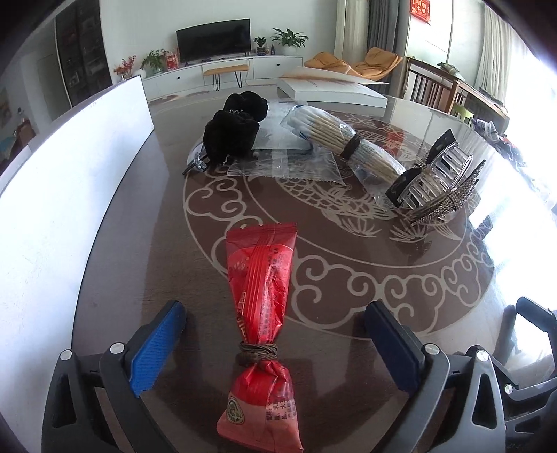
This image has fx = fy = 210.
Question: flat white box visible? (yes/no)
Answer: Yes

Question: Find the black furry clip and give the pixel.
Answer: [233, 128]

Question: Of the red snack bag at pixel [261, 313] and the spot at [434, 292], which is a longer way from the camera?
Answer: The spot at [434, 292]

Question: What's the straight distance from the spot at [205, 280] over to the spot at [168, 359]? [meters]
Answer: 0.055 m

